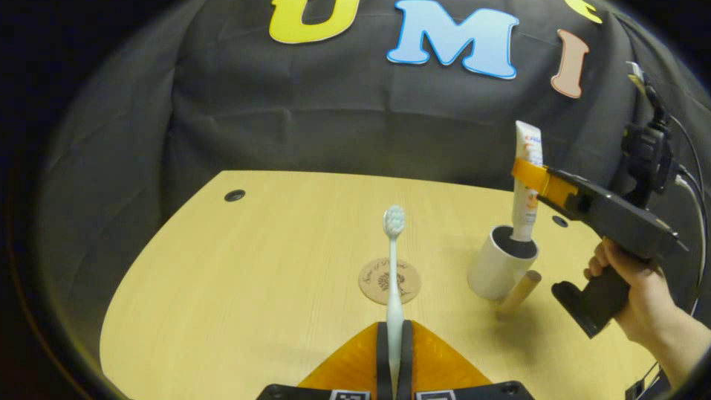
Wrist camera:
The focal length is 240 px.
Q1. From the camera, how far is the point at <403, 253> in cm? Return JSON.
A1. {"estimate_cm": 40}

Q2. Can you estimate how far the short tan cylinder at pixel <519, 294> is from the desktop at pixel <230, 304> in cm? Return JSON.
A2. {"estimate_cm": 41}

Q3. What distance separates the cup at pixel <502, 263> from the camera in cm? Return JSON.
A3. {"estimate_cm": 26}

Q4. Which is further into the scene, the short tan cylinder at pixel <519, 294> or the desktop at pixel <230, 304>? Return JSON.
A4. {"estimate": "desktop"}

